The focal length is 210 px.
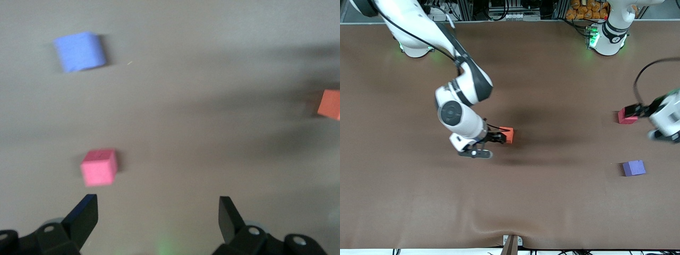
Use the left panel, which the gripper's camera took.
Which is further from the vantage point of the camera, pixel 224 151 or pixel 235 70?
pixel 224 151

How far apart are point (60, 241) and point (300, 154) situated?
60.8cm

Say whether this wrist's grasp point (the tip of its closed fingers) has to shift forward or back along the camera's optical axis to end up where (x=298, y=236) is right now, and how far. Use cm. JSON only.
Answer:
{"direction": "back", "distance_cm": 6.5}

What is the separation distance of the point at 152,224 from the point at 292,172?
1.393 ft

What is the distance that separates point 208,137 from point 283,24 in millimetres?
293

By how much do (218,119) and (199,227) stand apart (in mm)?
345

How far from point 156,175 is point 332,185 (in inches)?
20.49

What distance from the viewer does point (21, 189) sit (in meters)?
0.516

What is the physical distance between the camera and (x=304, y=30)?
1.430 ft

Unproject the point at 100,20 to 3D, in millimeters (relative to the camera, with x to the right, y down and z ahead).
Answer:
(-139, -212, 397)

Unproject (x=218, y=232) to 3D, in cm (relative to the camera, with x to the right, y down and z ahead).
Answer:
(14.5, 31.7, 63.3)

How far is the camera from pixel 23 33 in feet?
1.291

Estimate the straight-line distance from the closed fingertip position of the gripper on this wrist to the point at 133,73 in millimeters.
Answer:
337

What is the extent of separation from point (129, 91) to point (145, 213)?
34.5 cm

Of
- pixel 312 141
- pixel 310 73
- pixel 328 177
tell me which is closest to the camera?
pixel 310 73

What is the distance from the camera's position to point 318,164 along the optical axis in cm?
57.0

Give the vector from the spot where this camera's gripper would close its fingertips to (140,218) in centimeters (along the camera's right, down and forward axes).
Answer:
(-7.9, 19.1, 42.1)

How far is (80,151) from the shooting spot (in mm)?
493

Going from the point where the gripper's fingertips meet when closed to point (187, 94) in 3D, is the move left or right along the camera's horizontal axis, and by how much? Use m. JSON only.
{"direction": "right", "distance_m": 0.046}

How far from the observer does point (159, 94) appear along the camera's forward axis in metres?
0.460

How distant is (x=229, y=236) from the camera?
0.406ft

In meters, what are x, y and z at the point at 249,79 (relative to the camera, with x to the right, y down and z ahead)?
(0.176, -0.113, 0.465)

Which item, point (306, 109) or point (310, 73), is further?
point (306, 109)

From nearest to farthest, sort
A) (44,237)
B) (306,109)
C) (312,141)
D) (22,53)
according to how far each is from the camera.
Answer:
1. (44,237)
2. (22,53)
3. (306,109)
4. (312,141)

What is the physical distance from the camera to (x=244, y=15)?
415 mm

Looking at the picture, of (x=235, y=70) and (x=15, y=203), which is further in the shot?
(x=15, y=203)

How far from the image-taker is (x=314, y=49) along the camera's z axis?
454 mm
